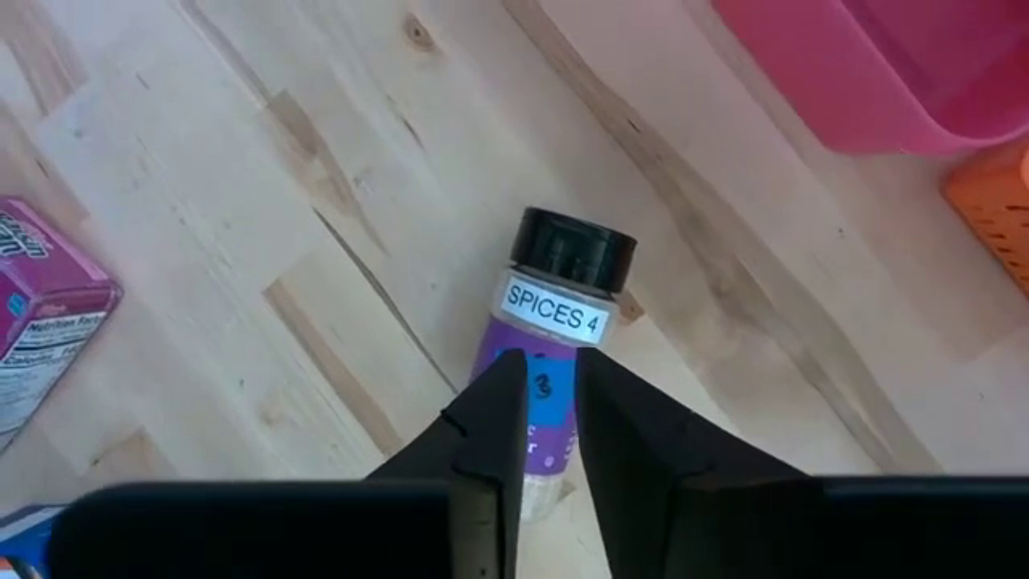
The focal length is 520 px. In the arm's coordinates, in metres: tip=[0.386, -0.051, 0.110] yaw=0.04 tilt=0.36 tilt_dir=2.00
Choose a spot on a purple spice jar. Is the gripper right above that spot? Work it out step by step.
Purple spice jar: pixel (552, 348)
Where the gripper would land: (572, 337)
Error right in the image ≈ -0.007 m
Error up in the image ≈ -0.004 m
Image right, in the arm's axes = (cos(yaw), sin(yaw)) = (cos(0.04), sin(0.04)) = (0.999, 0.040)
Image up, in the arm's axes = (-sin(yaw), cos(yaw)) = (-0.040, 0.999)
Move = error right × image right + error up × image up = -0.007 × (0.999, 0.040) + (-0.004) × (-0.040, 0.999) = (-0.007, -0.004) m
New position = tip + move = (0.386, -0.051) + (-0.007, -0.004) = (0.379, -0.055) m
Length of the move = √((-0.007)² + (-0.004)²) = 0.008 m
Lined up (within 0.02 m)? 0.008 < 0.02, so yes
